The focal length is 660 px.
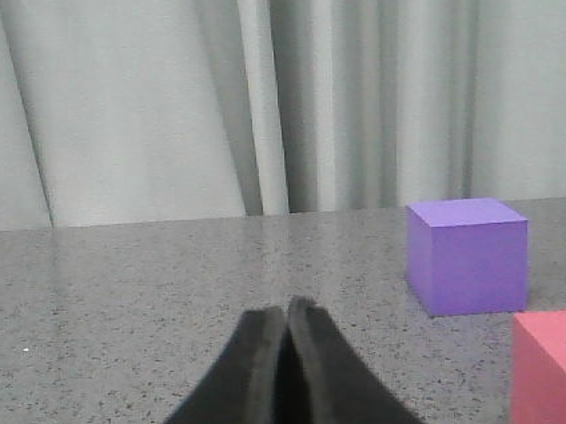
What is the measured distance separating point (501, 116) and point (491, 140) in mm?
27

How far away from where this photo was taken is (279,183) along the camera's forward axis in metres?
0.676

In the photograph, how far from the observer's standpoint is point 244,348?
95mm

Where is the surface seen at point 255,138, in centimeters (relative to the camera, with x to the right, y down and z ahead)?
(-2.8, -7.5, 66.4)

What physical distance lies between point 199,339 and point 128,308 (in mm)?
78

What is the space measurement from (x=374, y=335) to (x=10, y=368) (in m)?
0.215

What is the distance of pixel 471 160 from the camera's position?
701 mm

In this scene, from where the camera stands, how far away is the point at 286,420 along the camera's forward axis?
10.8cm

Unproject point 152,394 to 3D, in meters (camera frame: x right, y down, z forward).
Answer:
(-0.069, 0.096, 0.349)

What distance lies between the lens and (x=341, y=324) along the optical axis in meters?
0.416

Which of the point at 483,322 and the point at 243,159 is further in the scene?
the point at 243,159

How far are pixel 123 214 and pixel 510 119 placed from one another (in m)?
0.405

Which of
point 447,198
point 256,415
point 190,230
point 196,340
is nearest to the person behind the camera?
point 256,415

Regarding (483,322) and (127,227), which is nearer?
(483,322)

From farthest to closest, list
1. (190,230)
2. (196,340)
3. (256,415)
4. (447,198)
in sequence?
(447,198), (190,230), (196,340), (256,415)

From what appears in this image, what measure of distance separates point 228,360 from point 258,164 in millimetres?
590

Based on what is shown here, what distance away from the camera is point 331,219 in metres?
0.651

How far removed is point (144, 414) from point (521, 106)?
493 mm

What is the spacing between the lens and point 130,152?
0.661 m

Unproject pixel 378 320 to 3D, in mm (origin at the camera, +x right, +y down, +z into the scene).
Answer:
(61, 69, 419)

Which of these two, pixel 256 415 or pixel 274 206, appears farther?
pixel 274 206

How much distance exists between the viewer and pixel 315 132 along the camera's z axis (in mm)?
672

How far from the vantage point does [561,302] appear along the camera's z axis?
433 mm
